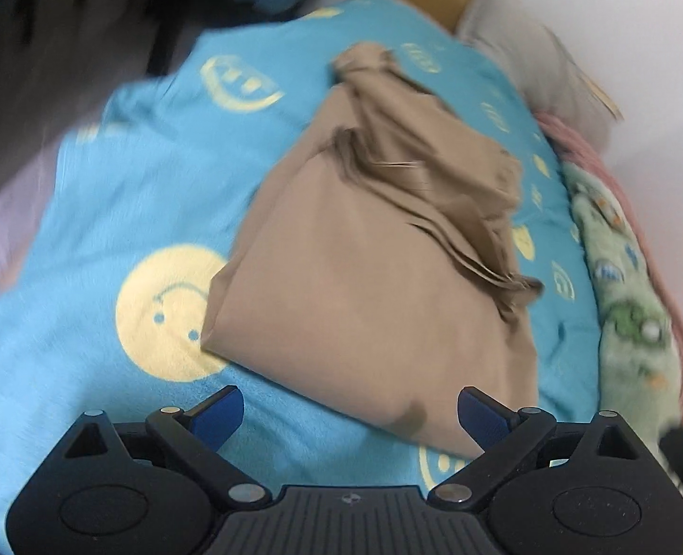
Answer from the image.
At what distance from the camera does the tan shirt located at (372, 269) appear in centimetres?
21.1 cm
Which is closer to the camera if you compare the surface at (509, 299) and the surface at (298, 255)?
the surface at (298, 255)
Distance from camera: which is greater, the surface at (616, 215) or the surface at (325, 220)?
the surface at (616, 215)
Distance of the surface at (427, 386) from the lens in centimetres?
19.4 cm
